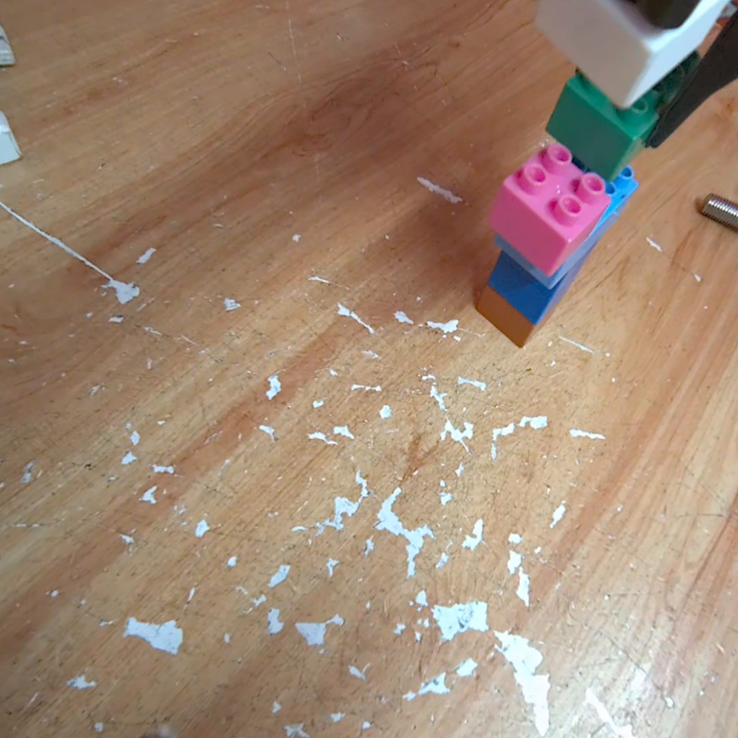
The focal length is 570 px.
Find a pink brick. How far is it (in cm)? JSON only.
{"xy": [553, 198], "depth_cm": 20.7}
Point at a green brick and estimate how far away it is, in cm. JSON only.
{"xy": [603, 131], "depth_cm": 19.9}
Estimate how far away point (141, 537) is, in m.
0.211
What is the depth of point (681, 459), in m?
0.294
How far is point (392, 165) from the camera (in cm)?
32.8
